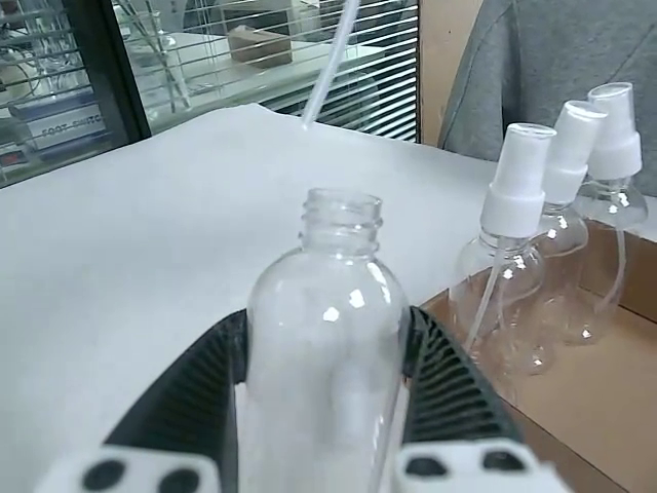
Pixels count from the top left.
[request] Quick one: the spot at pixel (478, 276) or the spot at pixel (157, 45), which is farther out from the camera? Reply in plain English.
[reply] The spot at pixel (157, 45) is farther.
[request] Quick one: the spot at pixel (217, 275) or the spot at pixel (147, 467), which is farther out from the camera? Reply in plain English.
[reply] The spot at pixel (217, 275) is farther.
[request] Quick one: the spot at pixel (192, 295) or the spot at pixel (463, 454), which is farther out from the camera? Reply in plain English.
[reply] The spot at pixel (192, 295) is farther.
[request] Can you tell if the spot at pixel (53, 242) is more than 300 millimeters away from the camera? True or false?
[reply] true
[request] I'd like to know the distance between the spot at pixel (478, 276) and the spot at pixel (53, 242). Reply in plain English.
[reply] It comes to 399 millimeters.
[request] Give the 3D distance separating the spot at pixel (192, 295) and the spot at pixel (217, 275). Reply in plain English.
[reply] Roughly 27 millimeters.
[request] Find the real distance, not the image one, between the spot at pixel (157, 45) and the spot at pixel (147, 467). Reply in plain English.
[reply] Best guess: 822 millimeters.
